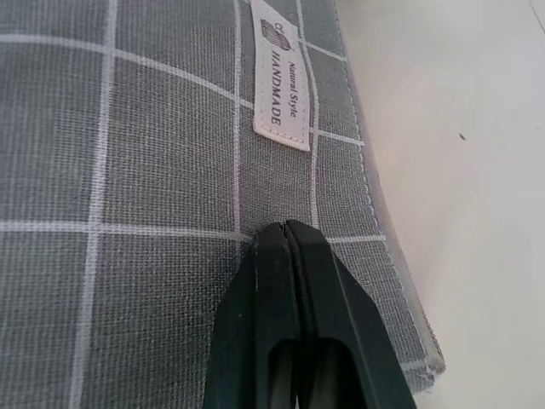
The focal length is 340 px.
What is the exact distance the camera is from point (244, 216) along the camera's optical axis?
9.9 cm

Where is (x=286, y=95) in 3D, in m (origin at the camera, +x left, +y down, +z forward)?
(-0.006, -0.038, 0.118)

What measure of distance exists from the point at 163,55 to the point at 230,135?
0.03 meters

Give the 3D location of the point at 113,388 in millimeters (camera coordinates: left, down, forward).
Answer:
(32, 38, 69)

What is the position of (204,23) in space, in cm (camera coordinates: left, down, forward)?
(2.0, -5.7, 10.4)

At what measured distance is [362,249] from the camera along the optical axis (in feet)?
0.38

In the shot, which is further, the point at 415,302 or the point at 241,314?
the point at 415,302

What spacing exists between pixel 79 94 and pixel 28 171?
0.072 ft

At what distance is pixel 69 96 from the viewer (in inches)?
3.10

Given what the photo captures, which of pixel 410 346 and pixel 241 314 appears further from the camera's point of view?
pixel 410 346

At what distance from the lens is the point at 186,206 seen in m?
0.09

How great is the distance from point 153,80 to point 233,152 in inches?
1.16

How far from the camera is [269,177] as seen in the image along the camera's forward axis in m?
0.11

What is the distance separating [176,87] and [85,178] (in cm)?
3.6

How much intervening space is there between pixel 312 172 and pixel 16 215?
0.08m

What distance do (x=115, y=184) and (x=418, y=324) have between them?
0.10 meters

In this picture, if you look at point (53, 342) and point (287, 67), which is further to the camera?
point (287, 67)

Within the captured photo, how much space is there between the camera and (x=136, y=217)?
0.263 feet

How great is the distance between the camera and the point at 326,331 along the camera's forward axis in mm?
58

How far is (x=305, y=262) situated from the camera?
2.76 inches

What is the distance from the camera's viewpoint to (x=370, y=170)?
132mm
